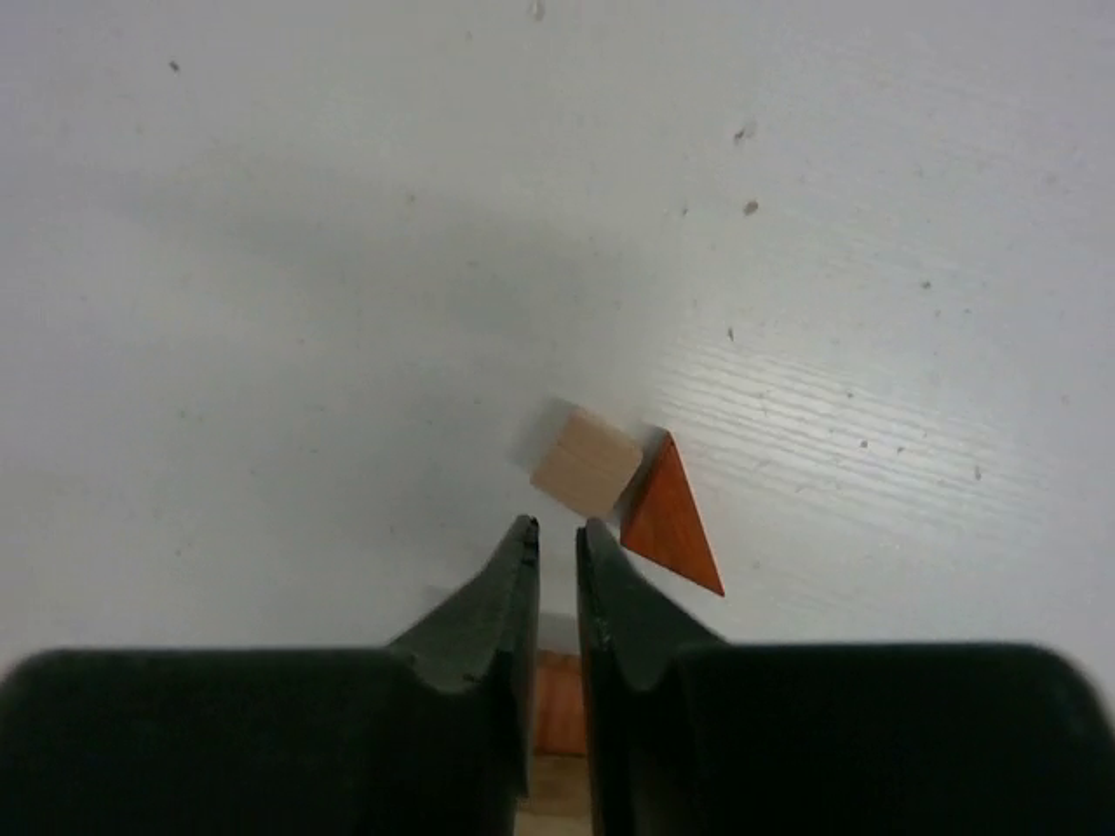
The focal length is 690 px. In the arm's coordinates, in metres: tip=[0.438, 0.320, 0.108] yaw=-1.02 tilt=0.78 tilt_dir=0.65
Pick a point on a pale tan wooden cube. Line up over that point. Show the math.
Pale tan wooden cube: pixel (594, 460)
Where the gripper would land: (586, 471)
Error right in the image ≈ 0.003 m
Error up in the image ≈ 0.004 m
Image right, in the arm's axes = (cos(yaw), sin(yaw)) = (cos(-1.02), sin(-1.02)) = (0.523, -0.852)
Image up, in the arm's axes = (-sin(yaw), cos(yaw)) = (0.852, 0.523)
Move = error right × image right + error up × image up = 0.003 × (0.523, -0.852) + 0.004 × (0.852, 0.523) = (0.005, 0.000) m
Target = tip + move = (0.438, 0.320) + (0.005, 0.000) = (0.443, 0.320) m
Distance to move = √(0.005² + 0.000²) = 0.005 m
Lined up before the move (within 0.02 m)? 0.005 < 0.02, so yes
